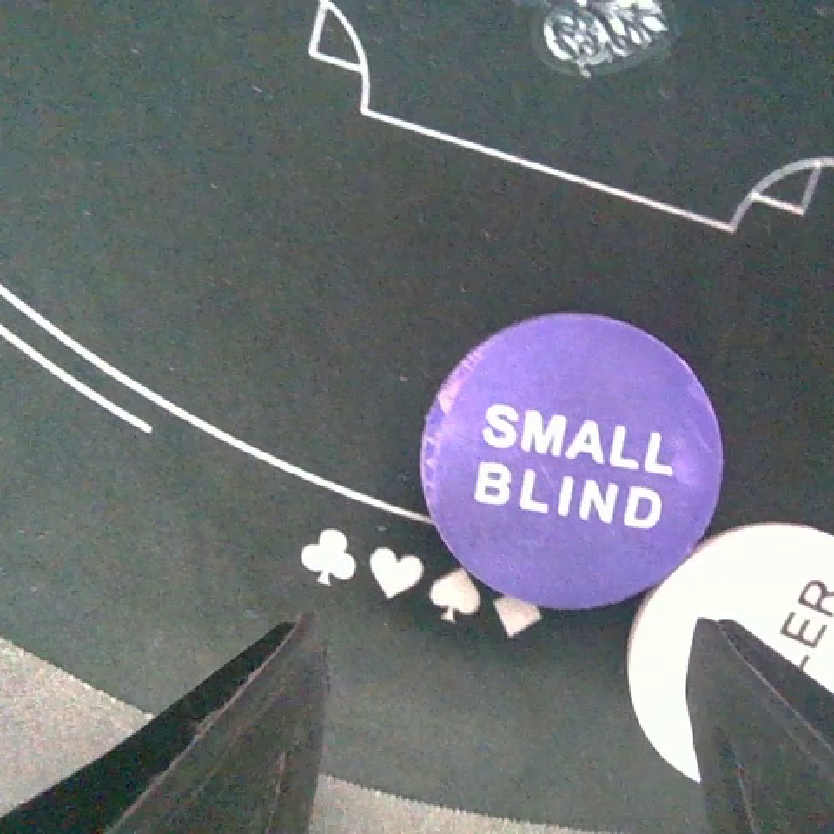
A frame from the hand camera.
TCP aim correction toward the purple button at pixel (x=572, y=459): Right: 1.0 centimeters, up: 2.1 centimeters.
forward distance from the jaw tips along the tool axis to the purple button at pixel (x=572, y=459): 1.9 centimeters.
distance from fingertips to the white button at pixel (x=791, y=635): 5.1 centimeters.
